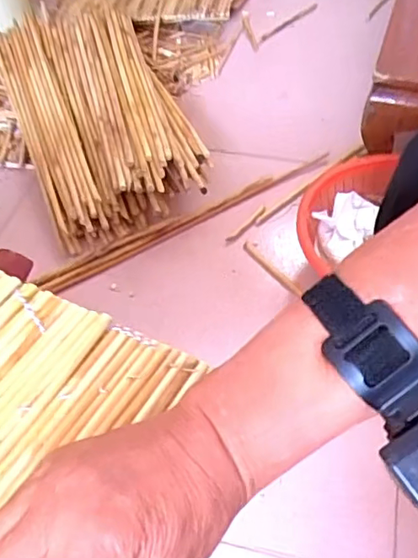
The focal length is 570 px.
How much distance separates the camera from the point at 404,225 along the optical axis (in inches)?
10.66

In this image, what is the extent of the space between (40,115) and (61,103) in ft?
0.13

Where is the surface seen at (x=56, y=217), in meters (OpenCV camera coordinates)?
(-0.224, -0.091, 0.848)

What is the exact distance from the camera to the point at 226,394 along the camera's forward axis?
0.864ft

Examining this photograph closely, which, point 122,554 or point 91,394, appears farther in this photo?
point 91,394

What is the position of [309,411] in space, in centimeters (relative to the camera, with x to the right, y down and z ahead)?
(4.5, 5.9, 25.4)

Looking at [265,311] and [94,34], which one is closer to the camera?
[265,311]

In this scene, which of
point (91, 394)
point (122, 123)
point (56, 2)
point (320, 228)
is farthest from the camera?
point (56, 2)

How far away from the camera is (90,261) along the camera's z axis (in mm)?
808

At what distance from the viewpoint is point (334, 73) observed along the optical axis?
1.11 metres

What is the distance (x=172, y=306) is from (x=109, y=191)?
0.18m

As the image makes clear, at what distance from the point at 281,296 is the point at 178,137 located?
28.7 cm

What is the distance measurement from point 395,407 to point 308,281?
1.820 feet

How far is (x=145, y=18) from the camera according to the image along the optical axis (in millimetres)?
1179

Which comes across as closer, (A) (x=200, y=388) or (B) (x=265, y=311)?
(A) (x=200, y=388)

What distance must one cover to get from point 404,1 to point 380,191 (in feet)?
1.10

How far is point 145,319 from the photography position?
0.78 meters

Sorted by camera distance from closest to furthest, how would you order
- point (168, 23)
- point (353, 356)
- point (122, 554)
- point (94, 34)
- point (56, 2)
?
1. point (122, 554)
2. point (353, 356)
3. point (94, 34)
4. point (168, 23)
5. point (56, 2)

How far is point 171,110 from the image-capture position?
925 millimetres

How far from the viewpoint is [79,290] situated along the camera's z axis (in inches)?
30.96

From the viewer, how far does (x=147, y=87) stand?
93.8 cm

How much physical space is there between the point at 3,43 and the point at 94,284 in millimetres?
613

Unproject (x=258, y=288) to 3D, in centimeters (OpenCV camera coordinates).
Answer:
(6.9, 1.4, 79.7)
